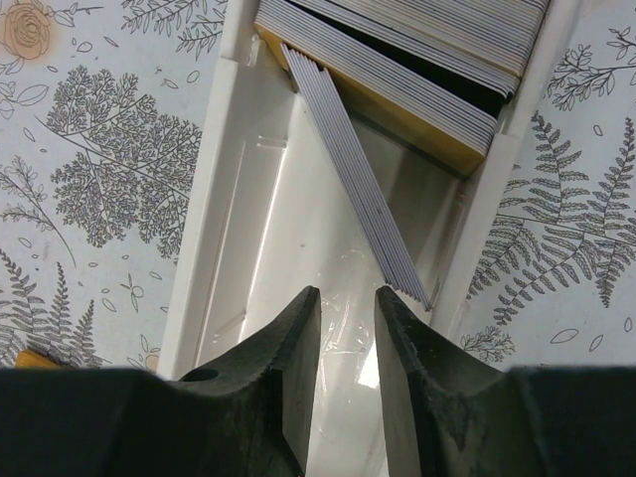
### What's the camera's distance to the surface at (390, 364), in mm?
Its depth is about 98 mm.

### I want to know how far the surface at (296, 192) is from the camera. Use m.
I'd say 0.199 m.

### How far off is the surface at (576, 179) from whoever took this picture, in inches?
Maybe 6.7 in.

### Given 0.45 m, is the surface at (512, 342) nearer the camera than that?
yes

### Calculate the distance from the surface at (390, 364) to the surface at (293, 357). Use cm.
Roughly 2.5 cm.

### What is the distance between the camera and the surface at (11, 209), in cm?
24.8 cm or so.

